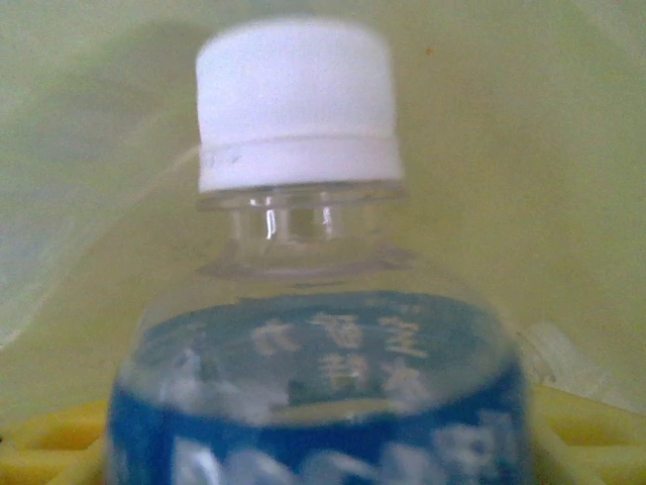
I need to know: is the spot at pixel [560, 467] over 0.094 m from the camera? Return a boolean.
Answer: False
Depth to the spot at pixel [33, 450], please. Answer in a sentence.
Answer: It's about 0.064 m away.
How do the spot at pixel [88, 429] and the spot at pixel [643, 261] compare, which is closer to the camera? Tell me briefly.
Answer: The spot at pixel [88, 429], I think.
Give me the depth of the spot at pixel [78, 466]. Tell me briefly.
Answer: About 0.058 m.
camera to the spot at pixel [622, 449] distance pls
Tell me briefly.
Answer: 0.058 m from the camera.
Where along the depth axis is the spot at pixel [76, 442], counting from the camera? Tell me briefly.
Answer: About 0.073 m.
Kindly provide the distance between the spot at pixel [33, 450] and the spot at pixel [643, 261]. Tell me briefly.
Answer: Close to 0.163 m.
